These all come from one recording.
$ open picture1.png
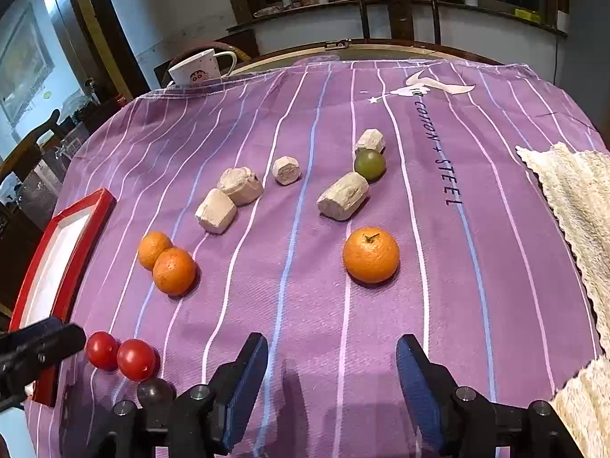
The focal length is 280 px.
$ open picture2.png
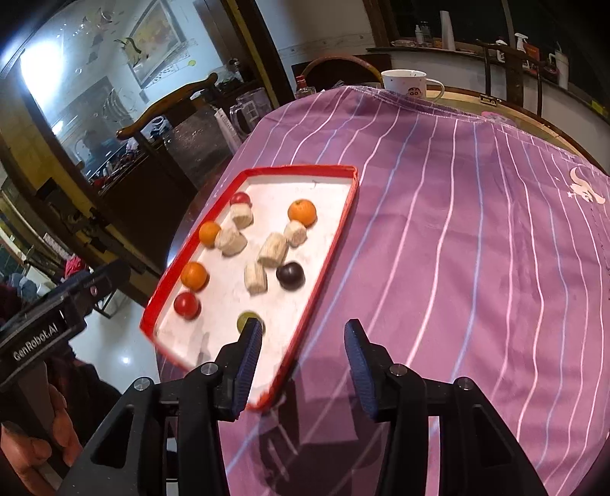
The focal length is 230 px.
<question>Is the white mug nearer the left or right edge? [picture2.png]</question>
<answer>Right</answer>
